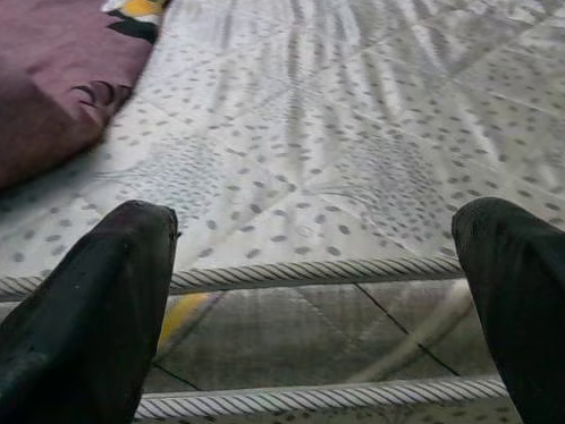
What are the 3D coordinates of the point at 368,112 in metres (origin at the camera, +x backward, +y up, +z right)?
(-0.369, 0.080, 0.069)

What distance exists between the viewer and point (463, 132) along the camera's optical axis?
34.6 cm

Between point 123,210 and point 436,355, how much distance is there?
0.220m

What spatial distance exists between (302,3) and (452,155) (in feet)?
1.070

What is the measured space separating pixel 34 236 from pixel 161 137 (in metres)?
0.116

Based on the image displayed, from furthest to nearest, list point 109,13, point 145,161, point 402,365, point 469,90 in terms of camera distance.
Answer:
1. point 109,13
2. point 469,90
3. point 145,161
4. point 402,365

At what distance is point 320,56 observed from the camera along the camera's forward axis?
1.463ft

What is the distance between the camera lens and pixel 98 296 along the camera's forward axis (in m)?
0.064

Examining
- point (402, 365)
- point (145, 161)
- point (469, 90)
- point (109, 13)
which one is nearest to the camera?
point (402, 365)

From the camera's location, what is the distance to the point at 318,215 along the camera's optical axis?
284mm

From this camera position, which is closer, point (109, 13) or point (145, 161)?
point (145, 161)

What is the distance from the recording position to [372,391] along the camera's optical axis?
269 mm

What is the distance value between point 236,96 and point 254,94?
1.6cm

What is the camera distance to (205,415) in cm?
27.7

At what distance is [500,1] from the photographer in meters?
0.547

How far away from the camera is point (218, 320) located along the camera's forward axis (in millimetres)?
250

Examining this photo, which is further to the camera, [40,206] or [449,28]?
[449,28]

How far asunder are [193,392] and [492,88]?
1.100 ft

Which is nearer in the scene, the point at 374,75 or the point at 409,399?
the point at 409,399

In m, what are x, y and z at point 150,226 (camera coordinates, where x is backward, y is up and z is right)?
(-0.083, -0.002, -0.023)

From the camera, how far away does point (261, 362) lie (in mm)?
260

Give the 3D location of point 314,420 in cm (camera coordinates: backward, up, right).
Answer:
(-28.7, -12.5, 2.0)

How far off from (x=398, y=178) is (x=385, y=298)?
93 millimetres
